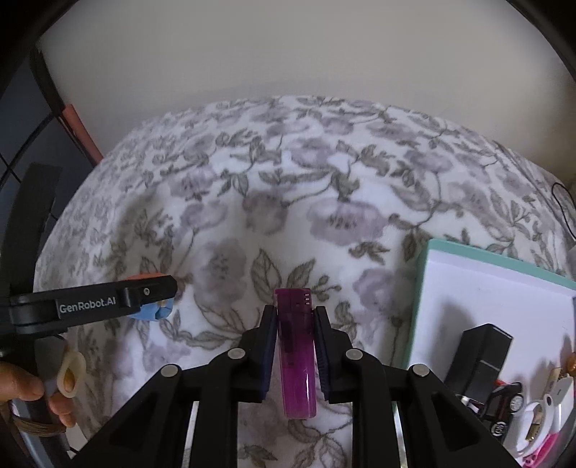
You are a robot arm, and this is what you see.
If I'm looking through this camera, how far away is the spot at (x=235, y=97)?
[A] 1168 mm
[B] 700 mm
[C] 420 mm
[C]
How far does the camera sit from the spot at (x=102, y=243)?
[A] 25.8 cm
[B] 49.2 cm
[A]
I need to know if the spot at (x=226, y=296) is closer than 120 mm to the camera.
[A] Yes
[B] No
[B]
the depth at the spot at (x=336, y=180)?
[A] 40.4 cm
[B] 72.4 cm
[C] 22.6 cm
[C]
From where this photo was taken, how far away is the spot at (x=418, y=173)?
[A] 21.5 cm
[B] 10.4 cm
[A]
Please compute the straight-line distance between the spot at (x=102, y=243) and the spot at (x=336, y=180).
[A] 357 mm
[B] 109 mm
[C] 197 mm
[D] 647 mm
[A]
